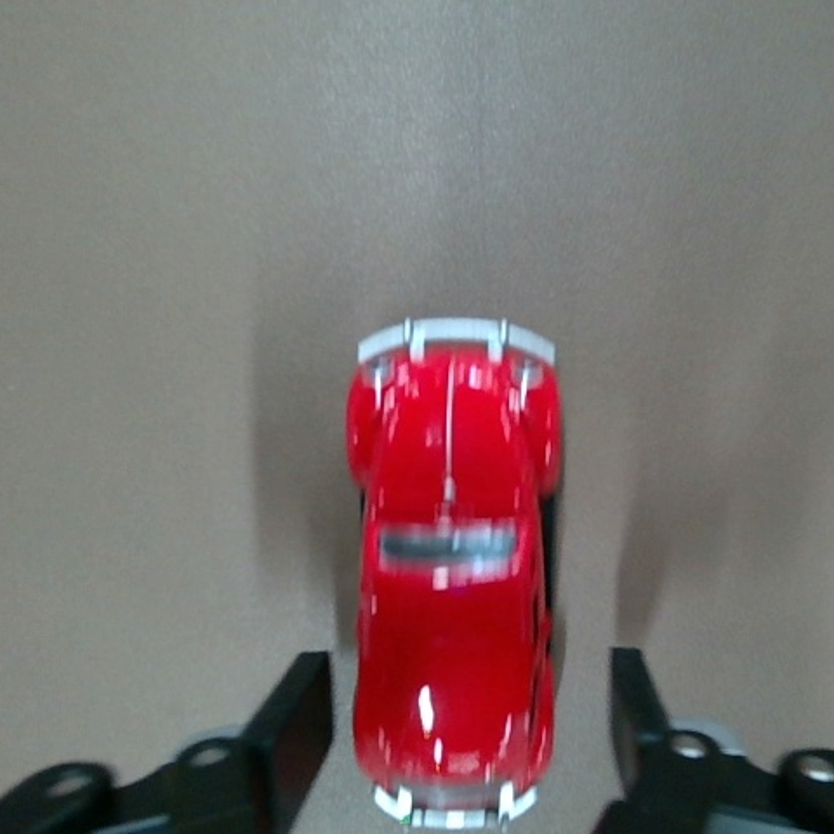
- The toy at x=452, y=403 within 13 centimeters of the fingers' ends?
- Yep
